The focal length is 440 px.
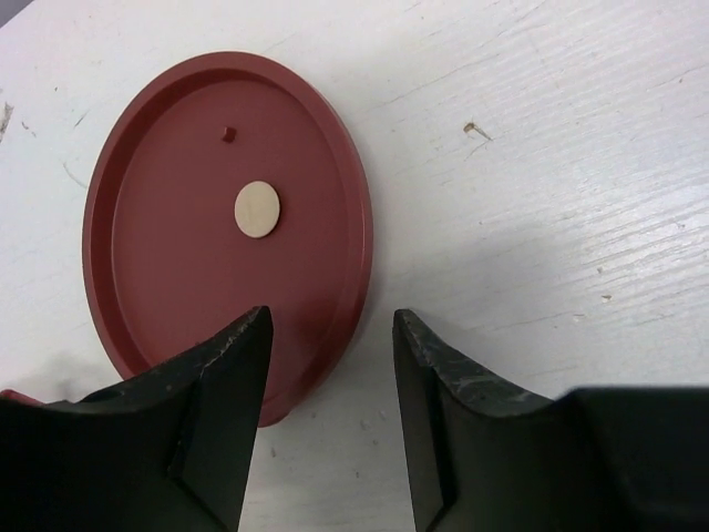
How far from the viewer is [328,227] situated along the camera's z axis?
0.498 feet

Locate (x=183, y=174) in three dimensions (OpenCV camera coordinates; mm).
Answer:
(-69, -41, 184)

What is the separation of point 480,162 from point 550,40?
43 mm

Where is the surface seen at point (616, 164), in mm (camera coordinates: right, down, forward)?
(81, -32, 129)

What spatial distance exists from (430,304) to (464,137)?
5.7 cm

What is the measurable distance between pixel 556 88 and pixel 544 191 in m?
0.033

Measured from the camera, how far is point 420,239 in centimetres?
15.1

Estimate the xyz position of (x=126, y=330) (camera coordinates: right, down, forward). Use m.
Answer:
(-0.099, 0.027, 0.194)

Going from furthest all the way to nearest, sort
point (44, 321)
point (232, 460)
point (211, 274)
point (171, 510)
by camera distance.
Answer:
1. point (44, 321)
2. point (211, 274)
3. point (232, 460)
4. point (171, 510)

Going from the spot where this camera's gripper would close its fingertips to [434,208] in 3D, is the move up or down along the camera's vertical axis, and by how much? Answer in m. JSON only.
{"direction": "up", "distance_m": 0.038}

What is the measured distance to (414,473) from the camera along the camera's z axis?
0.103 meters

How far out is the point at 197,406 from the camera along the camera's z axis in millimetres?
81

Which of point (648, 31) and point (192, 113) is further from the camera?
point (192, 113)

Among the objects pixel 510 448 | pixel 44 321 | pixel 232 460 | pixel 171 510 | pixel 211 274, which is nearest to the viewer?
pixel 510 448

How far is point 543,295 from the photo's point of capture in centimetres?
13.5

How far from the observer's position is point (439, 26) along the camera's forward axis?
0.151 metres

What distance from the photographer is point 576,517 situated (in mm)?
37

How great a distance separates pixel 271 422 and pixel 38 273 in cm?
16.5

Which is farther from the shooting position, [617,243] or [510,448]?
[617,243]

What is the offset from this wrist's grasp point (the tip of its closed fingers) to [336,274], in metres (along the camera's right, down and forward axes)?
(0.002, -0.015, 0.001)

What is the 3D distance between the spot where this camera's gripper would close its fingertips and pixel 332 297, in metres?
0.007

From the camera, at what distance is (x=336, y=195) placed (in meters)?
0.150

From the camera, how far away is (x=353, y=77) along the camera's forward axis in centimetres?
16.3

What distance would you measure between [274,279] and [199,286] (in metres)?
0.038

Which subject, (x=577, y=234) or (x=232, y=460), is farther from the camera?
(x=577, y=234)

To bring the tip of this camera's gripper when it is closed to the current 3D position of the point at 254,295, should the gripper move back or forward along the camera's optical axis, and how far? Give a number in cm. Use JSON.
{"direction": "forward", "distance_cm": 1.9}

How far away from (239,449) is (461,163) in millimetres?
111
